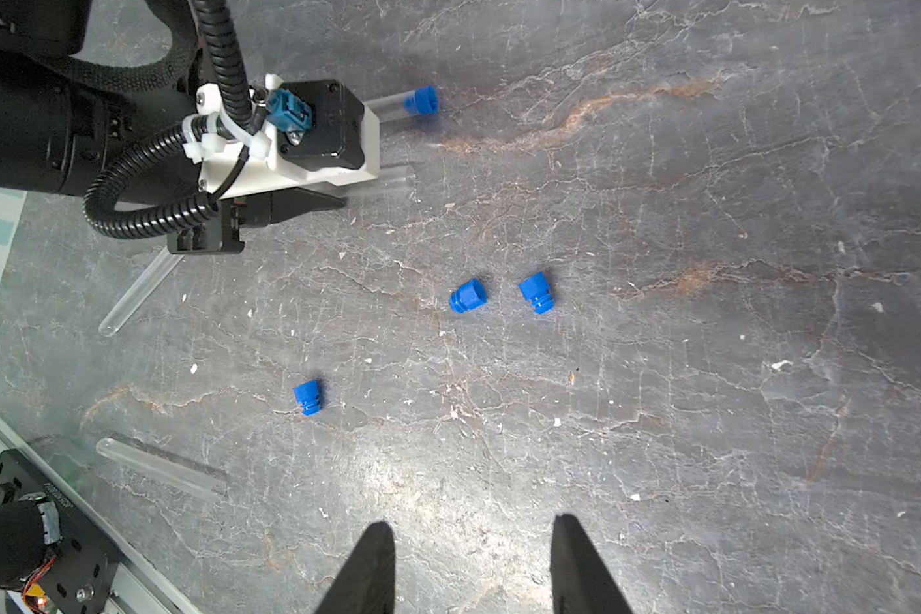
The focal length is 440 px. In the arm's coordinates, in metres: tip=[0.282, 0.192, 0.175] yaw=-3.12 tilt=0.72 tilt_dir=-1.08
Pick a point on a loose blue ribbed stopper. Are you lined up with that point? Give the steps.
Loose blue ribbed stopper: at (468, 295)
Going straight down, the gripper lands at: (576, 453)
Offset right in the picture ≈ -0.060 m
Offset up in the picture ≈ 0.085 m
Picture right, in the arm's axes = (cos(yaw), sin(yaw)) = (cos(-3.12), sin(-3.12)) = (-1.000, -0.022)
Picture up, in the arm's axes = (-sin(yaw), cos(yaw)) = (0.022, -1.000)
Move = offset right × picture right + offset up × picture up = -0.060 × (-1.000, -0.022) + 0.085 × (0.022, -1.000) = (0.062, -0.084) m
New position = tip + move = (0.282, 0.192) + (0.062, -0.084) = (0.344, 0.108) m
Length of the move = √(0.062² + (-0.084)²) = 0.104 m
Lined up (within 0.02 m)? 0.104 ≥ 0.02, so no
